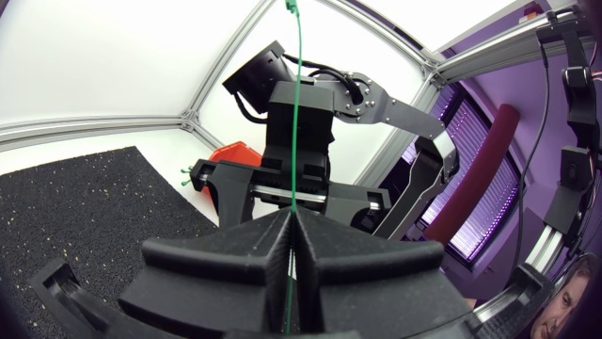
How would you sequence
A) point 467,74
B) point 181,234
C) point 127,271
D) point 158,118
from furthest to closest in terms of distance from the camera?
1. point 158,118
2. point 467,74
3. point 181,234
4. point 127,271

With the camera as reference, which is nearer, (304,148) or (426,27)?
(304,148)

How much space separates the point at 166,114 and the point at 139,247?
58.3 cm

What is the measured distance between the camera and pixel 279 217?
0.084m

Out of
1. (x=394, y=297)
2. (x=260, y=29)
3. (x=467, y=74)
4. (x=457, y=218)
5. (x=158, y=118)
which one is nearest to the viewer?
(x=394, y=297)

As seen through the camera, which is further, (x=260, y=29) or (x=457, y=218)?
(x=457, y=218)

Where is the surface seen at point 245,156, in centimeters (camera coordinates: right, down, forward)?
(-15.3, 1.1, 69.5)

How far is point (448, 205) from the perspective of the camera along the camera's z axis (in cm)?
178.8

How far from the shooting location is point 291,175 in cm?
15.3

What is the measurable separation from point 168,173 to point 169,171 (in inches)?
0.52

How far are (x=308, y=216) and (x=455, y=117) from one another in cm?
298.0

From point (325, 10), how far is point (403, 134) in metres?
0.563

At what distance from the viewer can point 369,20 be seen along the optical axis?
0.664m

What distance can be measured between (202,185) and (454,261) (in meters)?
3.384

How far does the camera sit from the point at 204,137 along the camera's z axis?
810mm

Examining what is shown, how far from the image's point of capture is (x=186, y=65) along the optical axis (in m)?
0.638

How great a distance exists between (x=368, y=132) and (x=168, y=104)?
748mm

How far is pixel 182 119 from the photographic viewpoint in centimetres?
76.7

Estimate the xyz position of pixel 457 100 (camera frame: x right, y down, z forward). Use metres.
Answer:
(2.081, -0.669, 2.034)

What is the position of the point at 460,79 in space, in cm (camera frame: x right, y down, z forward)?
(58.4, -25.6, 53.8)

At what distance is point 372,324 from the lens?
2.7 cm

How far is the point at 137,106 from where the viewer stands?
536mm

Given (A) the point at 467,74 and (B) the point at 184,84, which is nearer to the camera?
(A) the point at 467,74
